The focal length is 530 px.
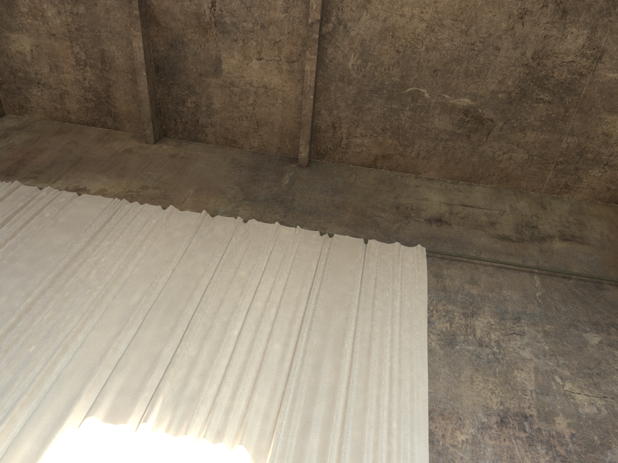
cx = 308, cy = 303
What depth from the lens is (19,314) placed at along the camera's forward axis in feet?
21.5

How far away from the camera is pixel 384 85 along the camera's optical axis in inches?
385

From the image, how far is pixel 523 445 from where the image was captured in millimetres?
5918

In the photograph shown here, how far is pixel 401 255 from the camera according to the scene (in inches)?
327

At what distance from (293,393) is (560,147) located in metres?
7.44

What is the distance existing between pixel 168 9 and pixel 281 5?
2.09 meters

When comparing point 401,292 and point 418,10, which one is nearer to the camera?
point 401,292

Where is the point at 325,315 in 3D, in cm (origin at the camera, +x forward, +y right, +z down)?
(705, 22, 17)

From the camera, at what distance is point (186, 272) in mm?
7528

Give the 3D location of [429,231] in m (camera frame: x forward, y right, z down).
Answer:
(9.19, 2.09, -1.25)

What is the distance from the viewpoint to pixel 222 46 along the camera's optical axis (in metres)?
9.80

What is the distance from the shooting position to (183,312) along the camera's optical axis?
685 centimetres

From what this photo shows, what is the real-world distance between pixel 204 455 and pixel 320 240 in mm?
4247

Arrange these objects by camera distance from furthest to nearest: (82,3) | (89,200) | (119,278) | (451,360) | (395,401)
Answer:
(82,3)
(89,200)
(119,278)
(451,360)
(395,401)

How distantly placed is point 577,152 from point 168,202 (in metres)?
7.62

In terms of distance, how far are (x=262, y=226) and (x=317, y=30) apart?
140 inches

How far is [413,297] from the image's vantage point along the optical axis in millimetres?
7480

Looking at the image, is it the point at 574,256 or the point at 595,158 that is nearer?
the point at 574,256

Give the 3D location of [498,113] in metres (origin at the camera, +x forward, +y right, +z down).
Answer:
(9.76, 3.49, -3.50)

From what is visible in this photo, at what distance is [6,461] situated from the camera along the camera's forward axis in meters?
5.05

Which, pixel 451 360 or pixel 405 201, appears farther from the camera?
pixel 405 201

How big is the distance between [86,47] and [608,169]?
10264 millimetres

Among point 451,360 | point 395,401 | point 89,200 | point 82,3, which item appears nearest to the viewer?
point 395,401
